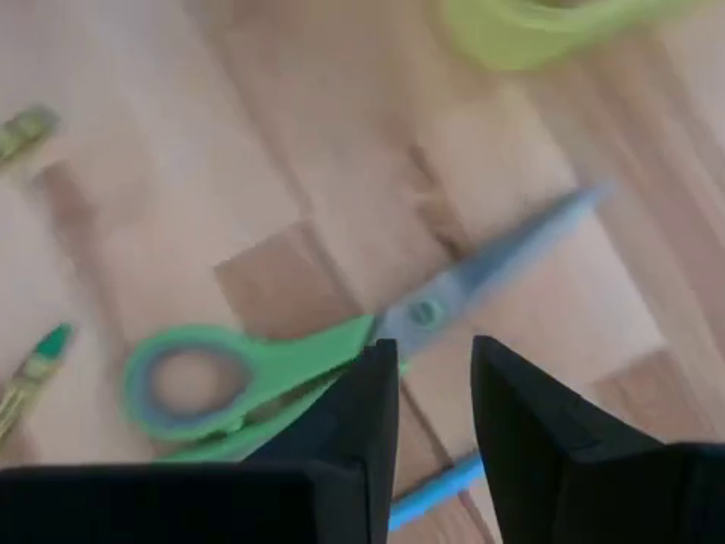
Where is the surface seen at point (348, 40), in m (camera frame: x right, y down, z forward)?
(-0.005, -0.086, 0.181)

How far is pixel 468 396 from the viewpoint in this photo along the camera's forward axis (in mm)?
173

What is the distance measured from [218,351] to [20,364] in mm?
75

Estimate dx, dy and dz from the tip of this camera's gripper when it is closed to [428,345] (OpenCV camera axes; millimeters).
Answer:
(8, 7, 64)

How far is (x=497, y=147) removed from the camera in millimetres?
176

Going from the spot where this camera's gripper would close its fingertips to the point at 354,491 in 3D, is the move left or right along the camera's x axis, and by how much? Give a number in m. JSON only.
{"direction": "left", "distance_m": 0.017}

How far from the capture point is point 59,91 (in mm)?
187

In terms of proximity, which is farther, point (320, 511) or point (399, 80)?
point (399, 80)

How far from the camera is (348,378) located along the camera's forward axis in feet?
0.272

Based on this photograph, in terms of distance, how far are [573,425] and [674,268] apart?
138mm

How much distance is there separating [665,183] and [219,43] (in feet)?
0.563

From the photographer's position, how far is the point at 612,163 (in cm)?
17.3

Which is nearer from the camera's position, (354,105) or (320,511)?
(320,511)

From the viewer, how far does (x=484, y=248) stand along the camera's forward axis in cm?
17.4

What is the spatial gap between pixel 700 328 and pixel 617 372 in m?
0.034

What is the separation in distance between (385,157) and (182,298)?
0.090 meters

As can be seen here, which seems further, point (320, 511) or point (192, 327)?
point (192, 327)

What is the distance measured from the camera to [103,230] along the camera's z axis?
7.23 inches

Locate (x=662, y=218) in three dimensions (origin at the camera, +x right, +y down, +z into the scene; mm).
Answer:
(109, -19, 172)

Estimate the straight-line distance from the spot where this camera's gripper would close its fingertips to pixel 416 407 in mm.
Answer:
72

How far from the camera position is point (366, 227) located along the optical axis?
0.178 meters

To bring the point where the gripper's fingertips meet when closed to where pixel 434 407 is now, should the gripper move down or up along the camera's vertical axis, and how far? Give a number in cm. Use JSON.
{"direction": "down", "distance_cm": 2.9}

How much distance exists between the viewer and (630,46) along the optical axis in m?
0.173

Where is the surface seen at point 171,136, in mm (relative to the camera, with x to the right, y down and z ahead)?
(-70, -50, 184)

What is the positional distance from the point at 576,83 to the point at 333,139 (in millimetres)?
91
